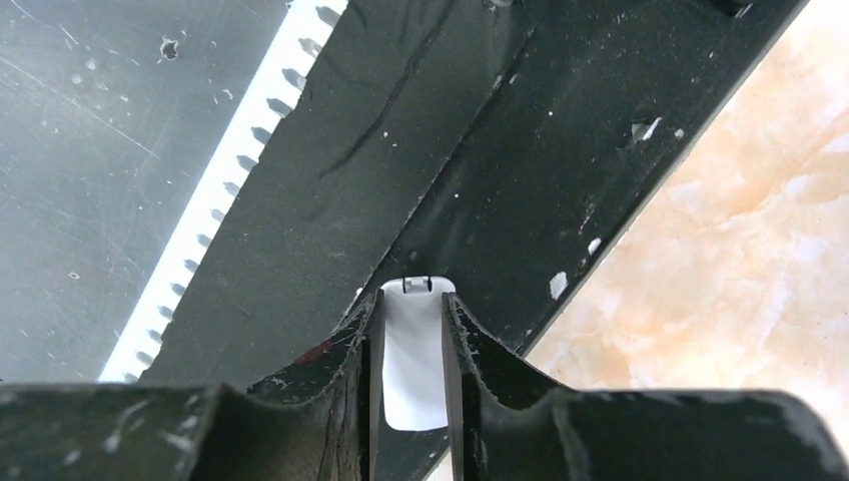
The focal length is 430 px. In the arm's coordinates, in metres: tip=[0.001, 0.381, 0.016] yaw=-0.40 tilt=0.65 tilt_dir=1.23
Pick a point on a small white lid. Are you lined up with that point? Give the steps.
Small white lid: pixel (412, 371)
Where the gripper would land, going straight down: (413, 303)
Error right in the picture ≈ 0.000 m
Error up in the picture ≈ -0.026 m
Picture right, in the arm's axes = (cos(yaw), sin(yaw)) = (cos(-0.40), sin(-0.40)) = (0.921, -0.389)
Picture up, in the arm's axes = (-sin(yaw), cos(yaw)) = (0.389, 0.921)
Move = error right × picture right + error up × picture up = 0.000 × (0.921, -0.389) + (-0.026) × (0.389, 0.921) = (-0.010, -0.024) m
Target = tip + move = (0.001, 0.381) + (-0.010, -0.024) = (-0.009, 0.357) m
Length of the move = √((-0.010)² + (-0.024)²) = 0.026 m
Lined up (within 0.02 m)? 0.026 ≥ 0.02, so no
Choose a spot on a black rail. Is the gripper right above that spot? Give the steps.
Black rail: pixel (521, 150)
Where the gripper would land, going straight down: (413, 303)
Error right in the picture ≈ 0.035 m
Error up in the picture ≈ 0.052 m
Picture right, in the arm's axes = (cos(yaw), sin(yaw)) = (cos(-0.40), sin(-0.40)) = (0.921, -0.389)
Picture up, in the arm's axes = (-sin(yaw), cos(yaw)) = (0.389, 0.921)
Move = error right × picture right + error up × picture up = 0.035 × (0.921, -0.389) + 0.052 × (0.389, 0.921) = (0.052, 0.034) m
Target = tip + move = (0.001, 0.381) + (0.052, 0.034) = (0.053, 0.415) m
Length of the move = √(0.052² + 0.034²) = 0.062 m
Lined up (within 0.02 m)? 0.062 ≥ 0.02, so no
